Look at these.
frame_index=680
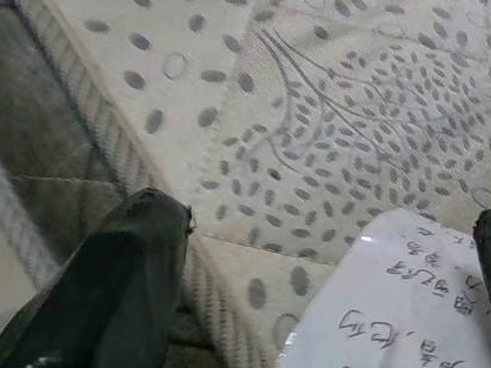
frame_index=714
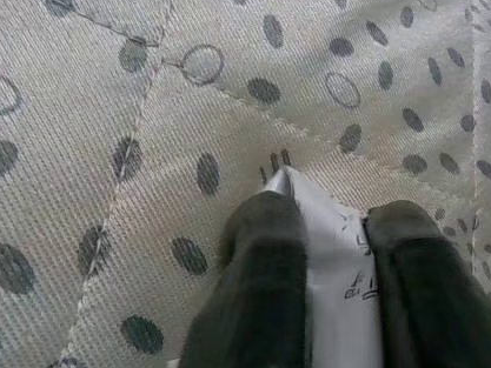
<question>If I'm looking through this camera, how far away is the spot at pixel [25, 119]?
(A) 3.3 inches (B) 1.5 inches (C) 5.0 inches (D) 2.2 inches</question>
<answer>A</answer>
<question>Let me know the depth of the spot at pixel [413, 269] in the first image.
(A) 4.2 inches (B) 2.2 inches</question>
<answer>A</answer>
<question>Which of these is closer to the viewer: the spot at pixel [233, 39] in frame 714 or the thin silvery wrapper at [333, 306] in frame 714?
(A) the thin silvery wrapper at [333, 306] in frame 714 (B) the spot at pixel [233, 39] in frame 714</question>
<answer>A</answer>
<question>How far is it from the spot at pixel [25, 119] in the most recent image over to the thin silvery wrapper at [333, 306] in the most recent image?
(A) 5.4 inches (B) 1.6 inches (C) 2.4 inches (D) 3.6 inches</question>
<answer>C</answer>
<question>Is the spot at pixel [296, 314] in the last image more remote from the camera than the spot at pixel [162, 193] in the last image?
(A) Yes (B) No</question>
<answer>B</answer>
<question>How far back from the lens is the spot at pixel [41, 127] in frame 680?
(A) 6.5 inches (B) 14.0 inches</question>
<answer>A</answer>
